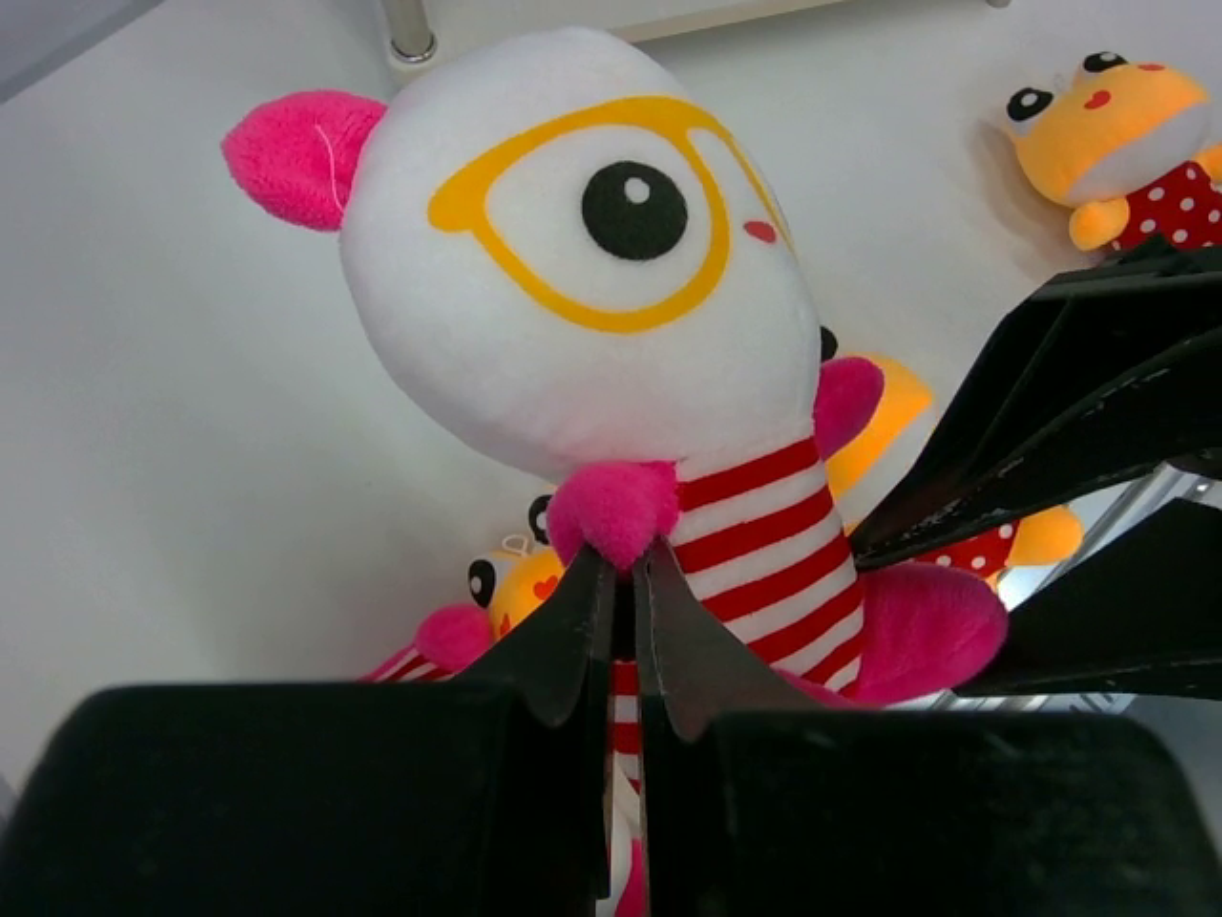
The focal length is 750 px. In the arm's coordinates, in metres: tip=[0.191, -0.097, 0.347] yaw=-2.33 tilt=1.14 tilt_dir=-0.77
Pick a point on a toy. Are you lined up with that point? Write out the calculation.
Toy: pixel (575, 277)
Spot straight below the gripper: (617, 631)
Gap right in the image ≈ -0.010 m
Gap up in the image ≈ 0.047 m
Image right, in the arm's axes = (cos(yaw), sin(yaw)) = (cos(-2.33), sin(-2.33)) = (-0.688, -0.725)
Image up, in the arm's axes = (-sin(yaw), cos(yaw)) = (0.725, -0.688)
Move = gap right * image right + gap up * image up = -0.010 * (-0.688, -0.725) + 0.047 * (0.725, -0.688) = (0.041, -0.025) m
Goal = tip + move = (0.191, -0.097) + (0.041, -0.025) = (0.232, -0.122) m
Length of the move = sqrt(0.041^2 + (-0.025)^2) = 0.048 m
Lined up (within 0.02 m)? 0.048 >= 0.02, so no
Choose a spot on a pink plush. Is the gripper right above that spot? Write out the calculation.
Pink plush: pixel (294, 151)
Spot straight below the gripper: (617, 631)
Gap right in the image ≈ -0.065 m
Gap up in the image ≈ 0.074 m
Image right, in the arm's axes = (cos(yaw), sin(yaw)) = (cos(-2.33), sin(-2.33)) = (-0.688, -0.725)
Image up, in the arm's axes = (-sin(yaw), cos(yaw)) = (0.725, -0.688)
Move = gap right * image right + gap up * image up = -0.065 * (-0.688, -0.725) + 0.074 * (0.725, -0.688) = (0.098, -0.004) m
Goal = tip + move = (0.191, -0.097) + (0.098, -0.004) = (0.289, -0.101) m
Length of the move = sqrt(0.098^2 + (-0.004)^2) = 0.098 m
Lined up (within 0.02 m)? 0.098 >= 0.02, so no
